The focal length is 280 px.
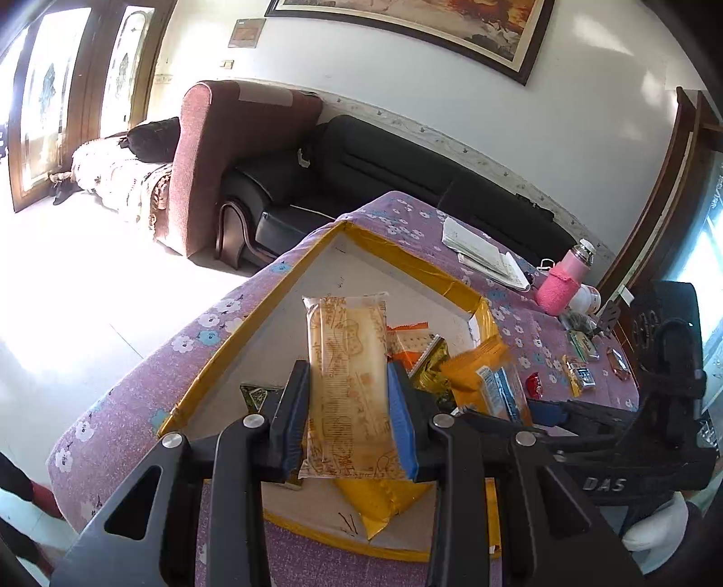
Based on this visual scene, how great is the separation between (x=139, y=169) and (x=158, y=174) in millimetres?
218

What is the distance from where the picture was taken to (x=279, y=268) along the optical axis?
1.015 ft

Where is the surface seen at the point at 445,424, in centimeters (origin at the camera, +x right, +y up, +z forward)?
(3.0, -4.0, 7.6)

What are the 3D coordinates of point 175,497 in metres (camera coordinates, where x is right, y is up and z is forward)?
(-0.042, -0.049, 0.045)

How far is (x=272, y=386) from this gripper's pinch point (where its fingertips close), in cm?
8.4

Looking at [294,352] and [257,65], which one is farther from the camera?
[257,65]

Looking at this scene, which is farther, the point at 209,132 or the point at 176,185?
the point at 176,185

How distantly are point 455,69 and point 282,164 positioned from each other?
1.259 metres

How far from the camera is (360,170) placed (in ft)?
4.877

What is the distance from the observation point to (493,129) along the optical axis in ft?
4.421

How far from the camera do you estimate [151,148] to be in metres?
1.166

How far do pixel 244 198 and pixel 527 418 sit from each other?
1.330m

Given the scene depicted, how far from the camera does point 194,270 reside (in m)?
1.298

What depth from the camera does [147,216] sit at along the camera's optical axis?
118.6cm

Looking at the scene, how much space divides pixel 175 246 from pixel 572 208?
8.156ft

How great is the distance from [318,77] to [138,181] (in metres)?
1.356

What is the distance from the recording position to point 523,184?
1442mm

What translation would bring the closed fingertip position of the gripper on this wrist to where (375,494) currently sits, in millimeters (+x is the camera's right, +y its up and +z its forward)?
(16, -81, 2)

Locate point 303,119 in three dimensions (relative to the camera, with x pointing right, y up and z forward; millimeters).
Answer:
(-271, 1081, 1447)

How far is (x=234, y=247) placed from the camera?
135.1 cm

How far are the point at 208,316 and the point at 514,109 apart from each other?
193.9 centimetres

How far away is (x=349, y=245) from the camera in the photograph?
35.9cm

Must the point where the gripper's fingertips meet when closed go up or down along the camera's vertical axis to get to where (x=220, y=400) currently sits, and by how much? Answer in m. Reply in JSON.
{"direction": "down", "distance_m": 0.033}

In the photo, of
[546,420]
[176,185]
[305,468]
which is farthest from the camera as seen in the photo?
[176,185]

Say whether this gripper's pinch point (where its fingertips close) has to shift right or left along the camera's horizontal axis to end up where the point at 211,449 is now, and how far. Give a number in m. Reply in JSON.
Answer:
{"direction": "left", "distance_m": 0.042}

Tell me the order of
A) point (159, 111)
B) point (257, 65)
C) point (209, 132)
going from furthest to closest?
point (159, 111) → point (257, 65) → point (209, 132)

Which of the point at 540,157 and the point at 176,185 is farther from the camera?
the point at 540,157
